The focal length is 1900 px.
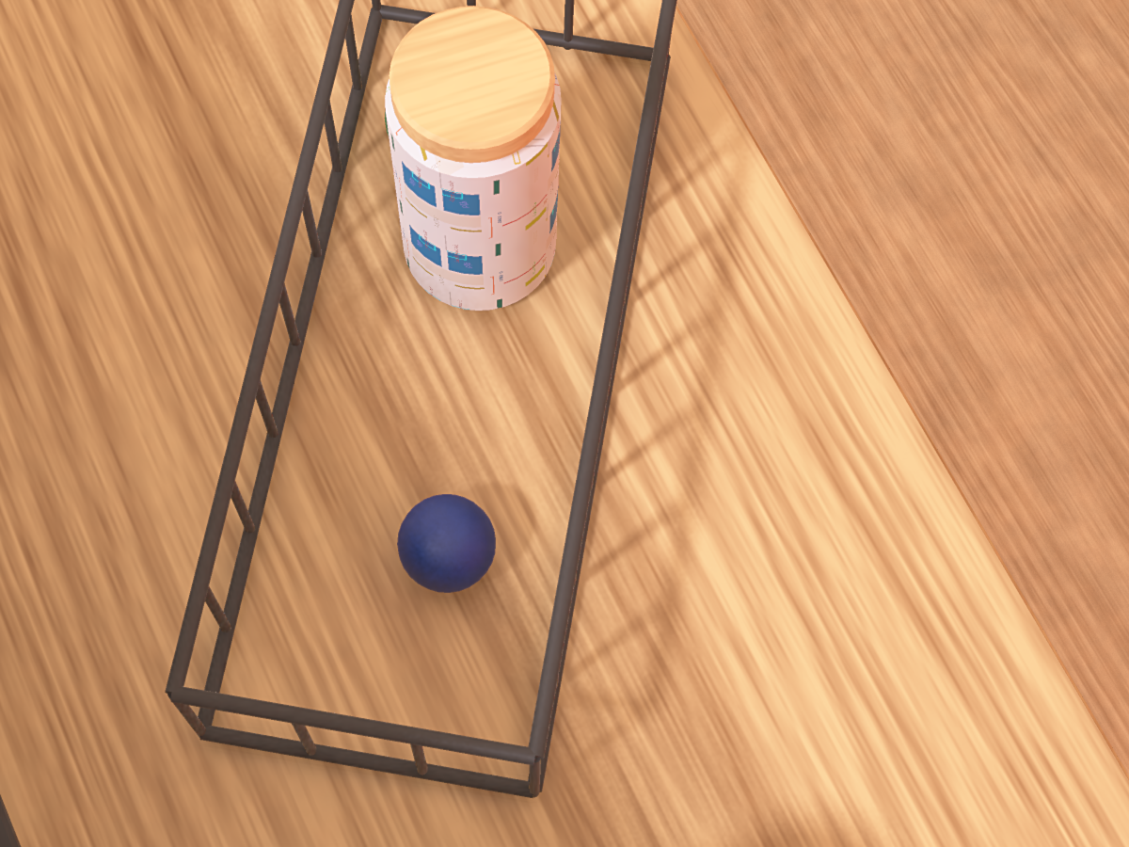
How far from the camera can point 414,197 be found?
0.80 metres

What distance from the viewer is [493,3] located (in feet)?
3.11

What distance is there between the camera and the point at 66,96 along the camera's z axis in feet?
3.03

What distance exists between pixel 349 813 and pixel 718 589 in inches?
7.38

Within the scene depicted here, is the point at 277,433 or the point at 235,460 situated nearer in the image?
the point at 235,460

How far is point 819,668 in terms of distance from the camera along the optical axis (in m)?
0.83

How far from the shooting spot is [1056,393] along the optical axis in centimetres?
179.1

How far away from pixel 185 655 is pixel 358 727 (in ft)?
0.24

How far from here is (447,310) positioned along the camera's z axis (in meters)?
0.89

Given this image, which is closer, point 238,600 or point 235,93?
point 238,600

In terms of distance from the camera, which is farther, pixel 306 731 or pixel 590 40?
pixel 590 40

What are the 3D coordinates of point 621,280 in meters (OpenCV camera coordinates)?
(0.024, -0.061, 0.807)

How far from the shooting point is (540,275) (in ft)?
2.88

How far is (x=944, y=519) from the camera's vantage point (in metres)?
0.85

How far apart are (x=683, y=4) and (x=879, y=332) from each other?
1.333 ft

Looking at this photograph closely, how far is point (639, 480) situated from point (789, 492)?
0.224 ft

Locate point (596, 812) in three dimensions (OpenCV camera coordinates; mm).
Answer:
(13, 165, 804)
